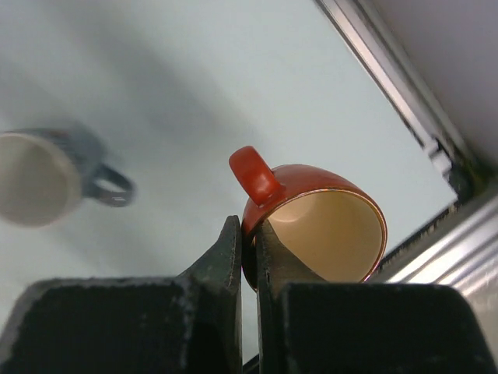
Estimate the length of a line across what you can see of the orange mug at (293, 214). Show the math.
Real size ≈ 5.9 cm
Edges: (242, 218), (379, 208)
Apparent size = √((379 − 242)² + (218 − 208)²) = 137 px
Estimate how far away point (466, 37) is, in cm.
25.1
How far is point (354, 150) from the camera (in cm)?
31.6
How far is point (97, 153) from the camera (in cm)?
29.1
